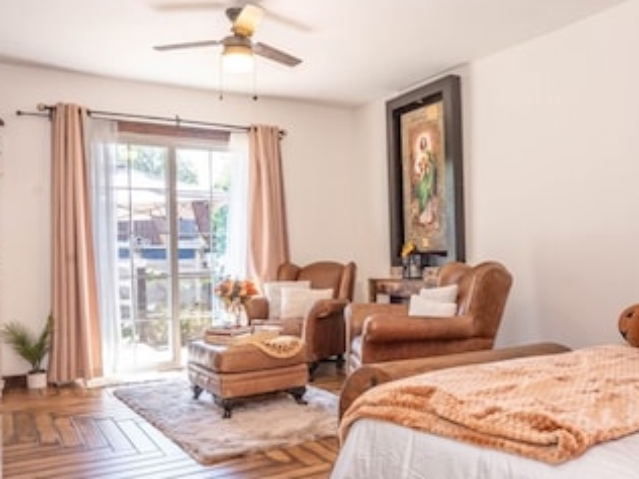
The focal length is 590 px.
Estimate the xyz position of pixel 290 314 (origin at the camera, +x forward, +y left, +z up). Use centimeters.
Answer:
(502, 22, -64)

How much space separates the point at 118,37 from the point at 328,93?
80.3 inches

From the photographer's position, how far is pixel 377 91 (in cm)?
566

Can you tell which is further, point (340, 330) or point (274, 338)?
point (340, 330)

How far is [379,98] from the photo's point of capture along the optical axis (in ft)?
19.3

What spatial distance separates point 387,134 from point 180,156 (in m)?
1.93

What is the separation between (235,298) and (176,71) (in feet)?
6.55

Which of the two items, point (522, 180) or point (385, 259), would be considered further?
point (385, 259)

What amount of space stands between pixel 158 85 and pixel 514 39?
3.11 meters

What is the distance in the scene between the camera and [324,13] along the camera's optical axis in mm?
3806

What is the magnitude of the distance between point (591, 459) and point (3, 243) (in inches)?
195

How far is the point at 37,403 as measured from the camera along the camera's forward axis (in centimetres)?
436

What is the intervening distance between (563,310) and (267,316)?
98.0 inches

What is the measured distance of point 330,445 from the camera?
3.03 metres

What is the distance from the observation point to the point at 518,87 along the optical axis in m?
4.25

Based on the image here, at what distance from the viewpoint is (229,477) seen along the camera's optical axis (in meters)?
2.68

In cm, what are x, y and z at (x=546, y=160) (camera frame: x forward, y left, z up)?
(399, -160, 55)

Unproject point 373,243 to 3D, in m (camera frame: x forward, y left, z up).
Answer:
(6.12, -0.59, -0.05)

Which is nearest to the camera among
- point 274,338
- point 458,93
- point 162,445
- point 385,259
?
point 162,445

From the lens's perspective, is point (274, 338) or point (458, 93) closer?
point (274, 338)

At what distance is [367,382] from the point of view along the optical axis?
7.03 ft

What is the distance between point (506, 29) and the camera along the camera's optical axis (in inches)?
157

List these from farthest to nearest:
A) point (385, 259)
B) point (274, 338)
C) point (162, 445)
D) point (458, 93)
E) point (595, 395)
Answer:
point (385, 259) > point (458, 93) > point (274, 338) > point (162, 445) > point (595, 395)
